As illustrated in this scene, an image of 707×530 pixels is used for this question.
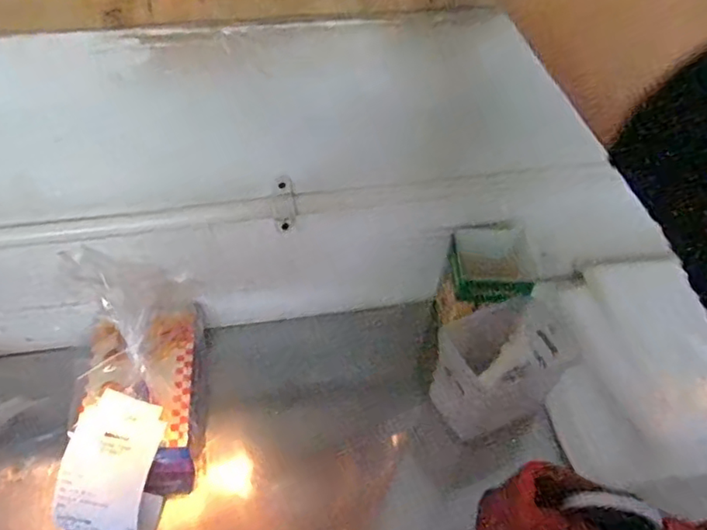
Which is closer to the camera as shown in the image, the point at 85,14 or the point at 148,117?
the point at 85,14

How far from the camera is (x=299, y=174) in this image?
1.926 feet

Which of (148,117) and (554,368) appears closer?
(148,117)

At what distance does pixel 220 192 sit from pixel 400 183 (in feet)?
0.606

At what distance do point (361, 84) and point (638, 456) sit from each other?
0.504 metres

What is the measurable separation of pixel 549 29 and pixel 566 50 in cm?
1.4

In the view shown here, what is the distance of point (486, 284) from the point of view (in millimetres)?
662

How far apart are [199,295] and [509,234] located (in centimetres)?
35.6

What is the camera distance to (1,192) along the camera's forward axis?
531mm

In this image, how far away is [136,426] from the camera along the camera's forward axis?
0.536 m

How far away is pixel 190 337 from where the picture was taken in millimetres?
640

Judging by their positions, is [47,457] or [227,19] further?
[47,457]

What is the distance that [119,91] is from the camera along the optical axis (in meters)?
0.510

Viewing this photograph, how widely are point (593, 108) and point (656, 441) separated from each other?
502mm

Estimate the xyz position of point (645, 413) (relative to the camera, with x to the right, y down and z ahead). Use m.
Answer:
(0.325, 0.168, 0.677)

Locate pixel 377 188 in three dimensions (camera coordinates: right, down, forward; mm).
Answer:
(23, -77, 624)

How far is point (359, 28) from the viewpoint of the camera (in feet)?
1.646

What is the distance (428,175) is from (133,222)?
0.992ft

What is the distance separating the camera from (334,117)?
22.00 inches

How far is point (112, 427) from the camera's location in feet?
1.745

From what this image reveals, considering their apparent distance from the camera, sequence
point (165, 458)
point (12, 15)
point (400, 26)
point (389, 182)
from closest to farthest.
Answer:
point (12, 15) → point (400, 26) → point (165, 458) → point (389, 182)

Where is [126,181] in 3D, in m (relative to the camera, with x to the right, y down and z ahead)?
(-0.215, -0.079, 0.558)

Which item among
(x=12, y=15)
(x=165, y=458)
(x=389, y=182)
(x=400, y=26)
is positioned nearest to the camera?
(x=12, y=15)
